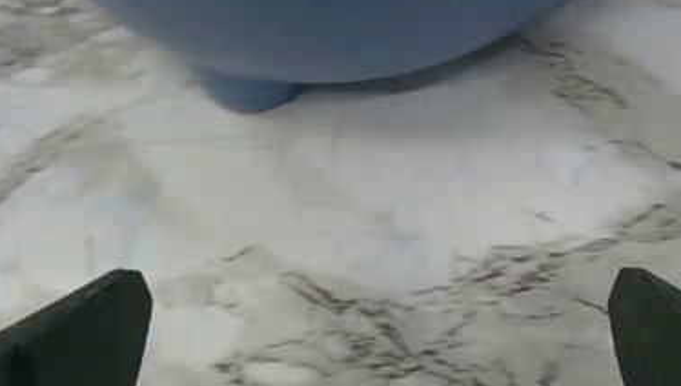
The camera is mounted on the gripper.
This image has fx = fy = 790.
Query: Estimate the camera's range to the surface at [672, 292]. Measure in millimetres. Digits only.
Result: 122
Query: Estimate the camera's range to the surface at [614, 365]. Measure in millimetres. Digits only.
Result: 196
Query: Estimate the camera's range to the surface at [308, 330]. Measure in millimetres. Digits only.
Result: 216
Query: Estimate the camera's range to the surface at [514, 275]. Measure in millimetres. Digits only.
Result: 212
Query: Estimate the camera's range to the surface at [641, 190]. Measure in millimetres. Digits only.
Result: 217
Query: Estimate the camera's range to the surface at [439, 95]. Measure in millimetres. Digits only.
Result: 244
